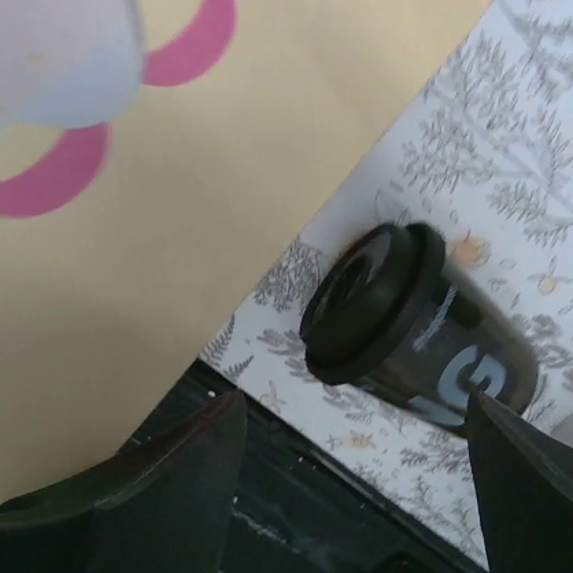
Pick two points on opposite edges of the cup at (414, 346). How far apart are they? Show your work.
Actual size ~ 7.0 cm
Edge pixels: (363, 389), (480, 292)
Size in pixels = sqrt((480 - 363)**2 + (389 - 292)**2) = 152 px
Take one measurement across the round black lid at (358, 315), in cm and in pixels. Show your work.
Actual size ~ 8.3 cm
Edge pixels: (317, 377), (420, 223)
Size in pixels = sqrt((420 - 317)**2 + (377 - 223)**2) = 185 px
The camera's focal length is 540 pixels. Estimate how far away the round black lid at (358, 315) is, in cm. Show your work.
Distance = focal length * actual size / size in pixels = 540 * 8.3 / 185 = 24.2 cm
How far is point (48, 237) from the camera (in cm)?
8.8
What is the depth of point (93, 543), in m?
0.066
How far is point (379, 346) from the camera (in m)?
0.225
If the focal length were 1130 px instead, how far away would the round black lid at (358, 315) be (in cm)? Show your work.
Distance = focal length * actual size / size in pixels = 1130 * 8.3 / 185 = 50.7 cm
